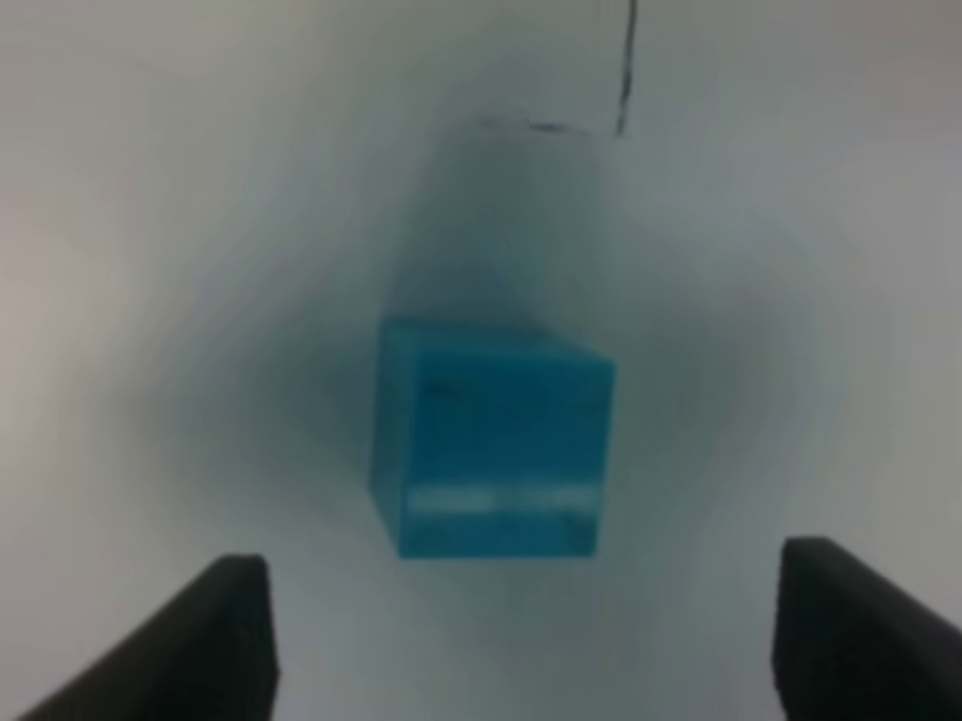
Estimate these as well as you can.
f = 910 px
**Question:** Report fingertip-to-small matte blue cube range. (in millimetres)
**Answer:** roughly 54 mm

